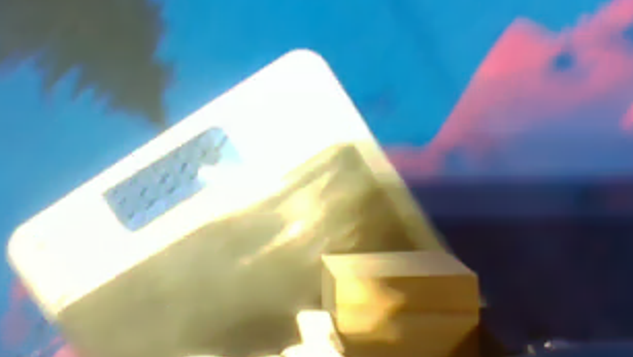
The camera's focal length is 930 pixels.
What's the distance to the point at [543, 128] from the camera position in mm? 277 millimetres.
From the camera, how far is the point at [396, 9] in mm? 272 millimetres.
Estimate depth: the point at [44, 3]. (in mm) 269 millimetres.
